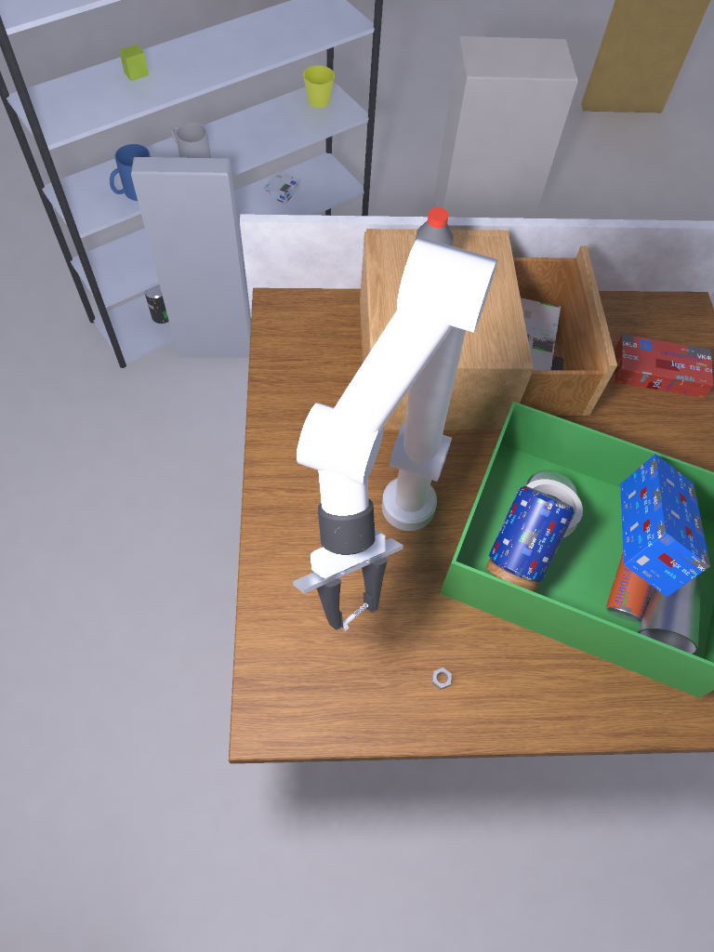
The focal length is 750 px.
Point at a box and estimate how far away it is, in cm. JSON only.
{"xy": [662, 526], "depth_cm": 96.1}
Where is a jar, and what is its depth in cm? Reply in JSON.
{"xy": [529, 538], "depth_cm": 105.0}
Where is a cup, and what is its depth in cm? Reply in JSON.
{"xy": [674, 617], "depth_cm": 104.3}
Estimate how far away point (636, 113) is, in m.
2.965
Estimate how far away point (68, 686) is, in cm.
178.8
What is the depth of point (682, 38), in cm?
271.4
